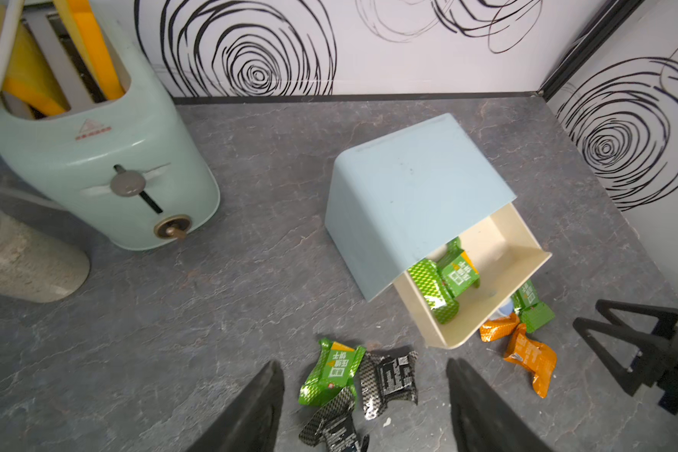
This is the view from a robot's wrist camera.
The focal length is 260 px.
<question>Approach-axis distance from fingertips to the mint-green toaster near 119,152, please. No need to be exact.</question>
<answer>16cm</answer>
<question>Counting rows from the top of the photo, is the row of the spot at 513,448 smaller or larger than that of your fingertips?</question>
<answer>Larger</answer>
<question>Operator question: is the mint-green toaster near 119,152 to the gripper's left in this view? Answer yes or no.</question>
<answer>Yes</answer>
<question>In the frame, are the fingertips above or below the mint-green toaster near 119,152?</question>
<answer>Below</answer>
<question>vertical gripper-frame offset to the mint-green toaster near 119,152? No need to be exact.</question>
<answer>Up 4cm</answer>
